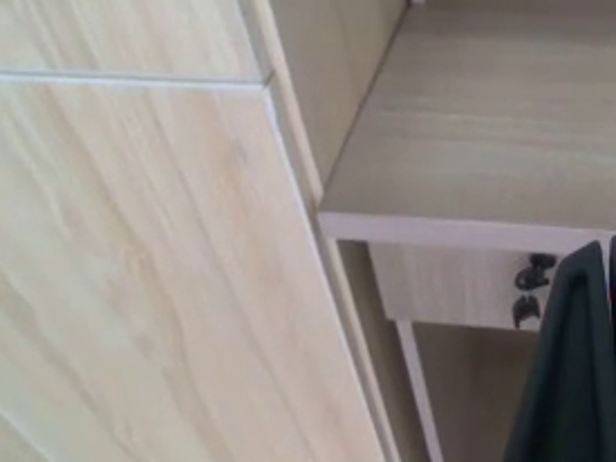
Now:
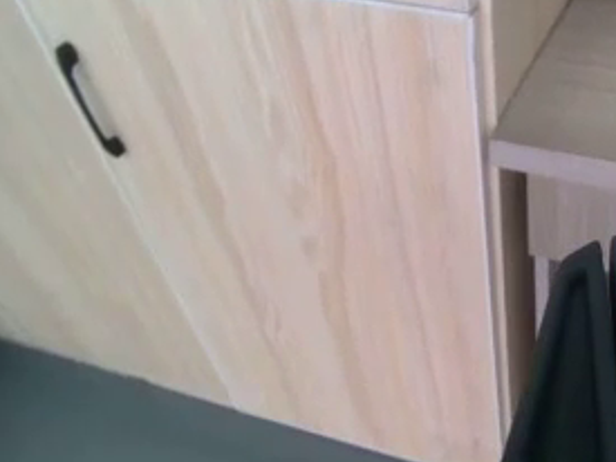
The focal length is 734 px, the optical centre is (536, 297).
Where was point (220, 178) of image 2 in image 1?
[21, 286]
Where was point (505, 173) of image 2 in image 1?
[343, 244]
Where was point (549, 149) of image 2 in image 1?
[386, 213]
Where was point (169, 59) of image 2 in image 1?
out of view
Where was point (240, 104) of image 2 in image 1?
[24, 206]
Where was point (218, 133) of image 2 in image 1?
[6, 240]
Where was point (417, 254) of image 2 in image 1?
[265, 337]
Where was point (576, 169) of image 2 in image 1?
[417, 231]
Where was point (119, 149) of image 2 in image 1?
out of view
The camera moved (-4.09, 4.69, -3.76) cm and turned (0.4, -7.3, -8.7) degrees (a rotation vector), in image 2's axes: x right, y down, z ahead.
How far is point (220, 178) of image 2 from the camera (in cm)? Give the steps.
Match in image 1: (21, 286)
Lens distortion: too large to triangulate
Depth by eye: about 65.3 cm
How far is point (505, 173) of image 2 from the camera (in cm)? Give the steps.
Match in image 1: (343, 244)
Lens distortion: small
With the camera's turn undone = (343, 244) rotated by (-0.4, 7.3, 8.7) degrees = (449, 229)
Parallax in x = 449 - 505 = -56 px
Pixels from centre = 449 - 536 = -87 px
Depth = (focal length * move right - pixels from centre * move ahead) / parallax = (734 * (-4.09) - (-87) * (-3.76)) / (-56) = (-3002.06 - 327.12) / (-56) = -3329.18 / (-56) = 59.4 cm
